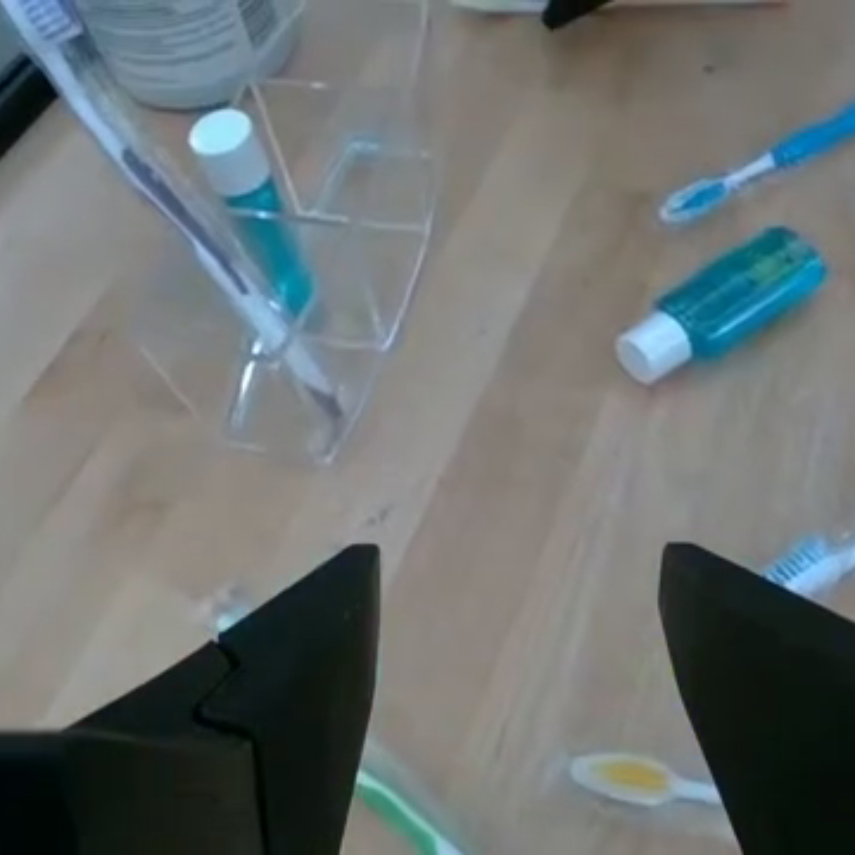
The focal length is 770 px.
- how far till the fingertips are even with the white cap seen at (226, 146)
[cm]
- Roughly 18.1 cm
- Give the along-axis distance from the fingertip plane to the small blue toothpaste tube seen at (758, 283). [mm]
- Roughly 213 mm
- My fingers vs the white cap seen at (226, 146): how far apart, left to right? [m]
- 0.085 m to the left
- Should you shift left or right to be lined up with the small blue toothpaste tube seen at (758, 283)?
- Right
